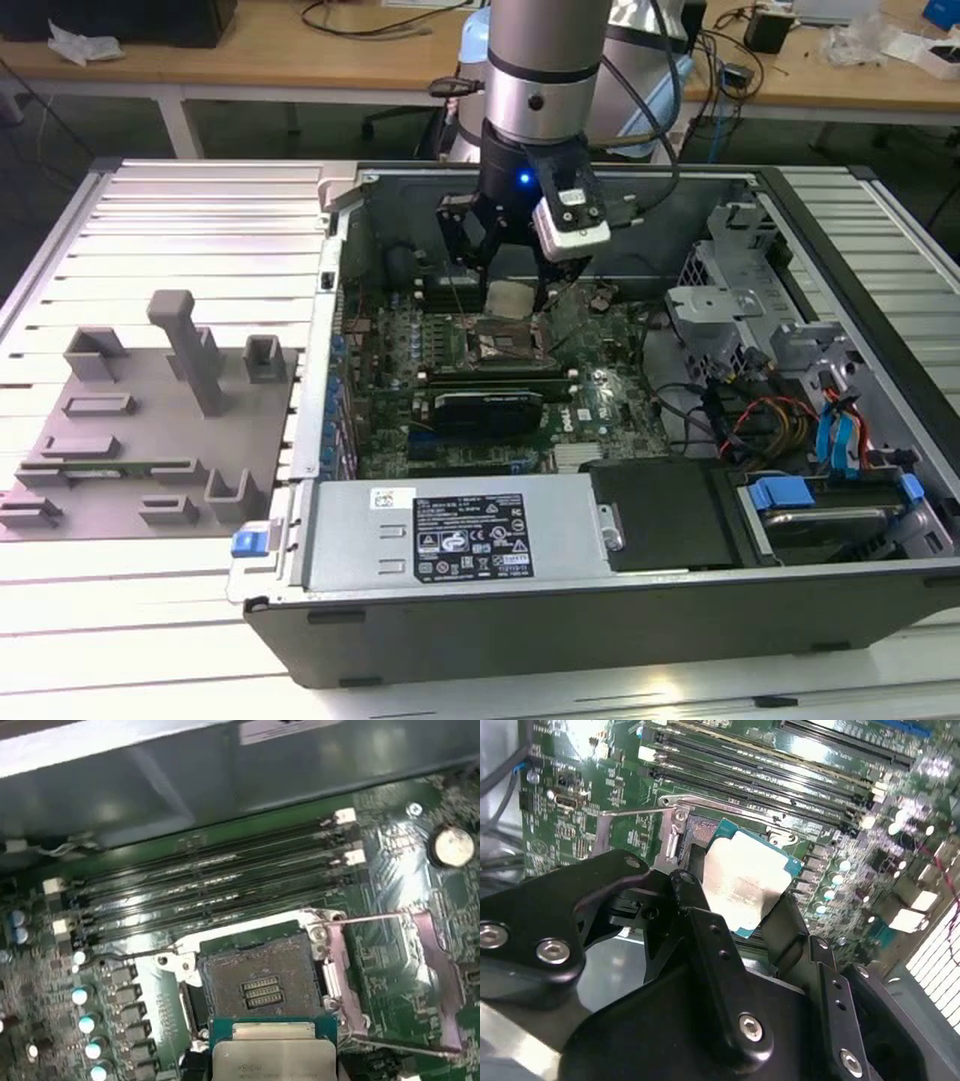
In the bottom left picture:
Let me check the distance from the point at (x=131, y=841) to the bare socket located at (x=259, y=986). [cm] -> 10.2 cm.
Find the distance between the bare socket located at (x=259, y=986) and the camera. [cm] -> 23.0 cm.
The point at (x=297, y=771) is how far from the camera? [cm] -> 17.5 cm.
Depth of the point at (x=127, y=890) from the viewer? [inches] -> 9.1 in.
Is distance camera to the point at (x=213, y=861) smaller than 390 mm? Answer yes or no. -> Yes.
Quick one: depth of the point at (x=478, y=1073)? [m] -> 0.230 m.
